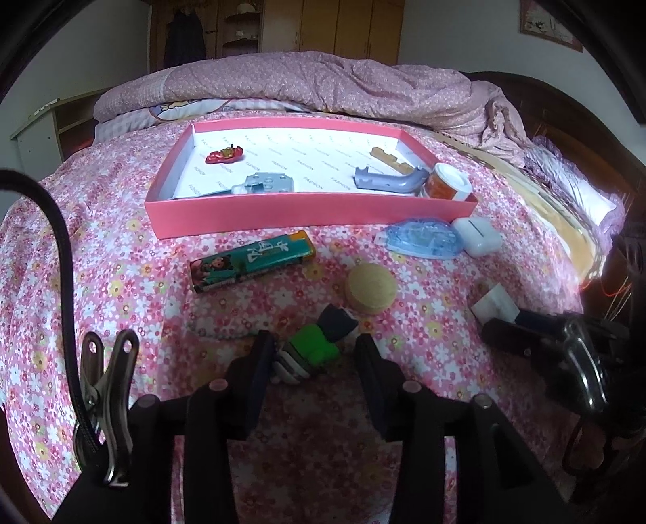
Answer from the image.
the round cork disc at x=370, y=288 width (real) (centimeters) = 3.1
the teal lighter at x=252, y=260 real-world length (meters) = 0.076
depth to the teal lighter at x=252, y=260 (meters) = 0.142
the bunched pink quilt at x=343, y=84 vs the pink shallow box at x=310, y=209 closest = pink shallow box
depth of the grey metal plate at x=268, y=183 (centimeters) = 19.3
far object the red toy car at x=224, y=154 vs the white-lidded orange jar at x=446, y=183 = red toy car
